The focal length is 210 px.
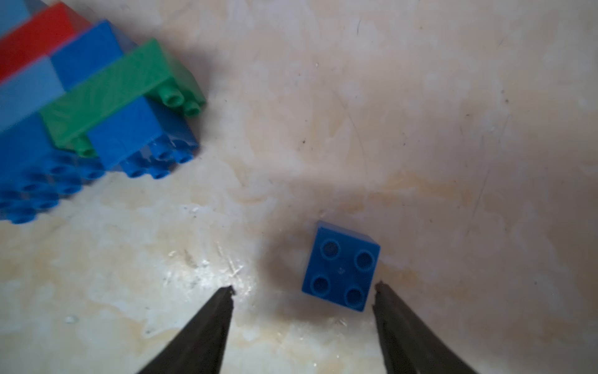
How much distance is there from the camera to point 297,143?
12.6 cm

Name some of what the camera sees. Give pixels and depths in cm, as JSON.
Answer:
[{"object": "single small square blue brick", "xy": [339, 267], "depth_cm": 10.1}]

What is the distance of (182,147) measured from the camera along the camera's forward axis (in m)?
0.116

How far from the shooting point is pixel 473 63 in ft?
0.403

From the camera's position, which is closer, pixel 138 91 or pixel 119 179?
pixel 138 91

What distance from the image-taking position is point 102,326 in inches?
5.03

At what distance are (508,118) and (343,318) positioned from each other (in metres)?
0.144

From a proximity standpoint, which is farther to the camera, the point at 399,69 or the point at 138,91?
the point at 399,69

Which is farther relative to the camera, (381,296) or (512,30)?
(512,30)

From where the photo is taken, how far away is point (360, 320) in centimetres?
12.1

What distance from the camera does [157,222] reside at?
0.128 meters

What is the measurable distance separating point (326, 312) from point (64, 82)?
17.7 cm

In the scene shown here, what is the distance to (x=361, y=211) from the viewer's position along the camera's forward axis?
123mm

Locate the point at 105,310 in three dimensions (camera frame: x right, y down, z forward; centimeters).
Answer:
(-12.0, 7.2, 12.8)

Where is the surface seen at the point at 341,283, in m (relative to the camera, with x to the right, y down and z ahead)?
(0.020, 0.045, 0.101)

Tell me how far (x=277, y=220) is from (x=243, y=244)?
0.082 ft

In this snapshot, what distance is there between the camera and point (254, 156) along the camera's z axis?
12.7cm

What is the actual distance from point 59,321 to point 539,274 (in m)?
0.285
